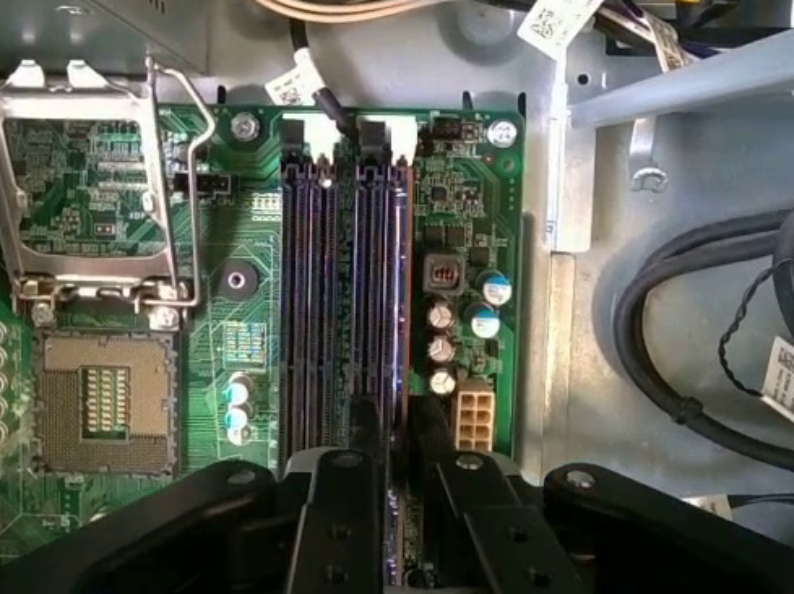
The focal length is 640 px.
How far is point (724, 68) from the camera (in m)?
0.103
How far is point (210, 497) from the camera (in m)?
0.097
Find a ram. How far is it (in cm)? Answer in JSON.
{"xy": [403, 305], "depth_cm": 16.3}
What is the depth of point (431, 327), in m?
0.174
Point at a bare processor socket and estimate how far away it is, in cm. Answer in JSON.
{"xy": [106, 400], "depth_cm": 18.4}
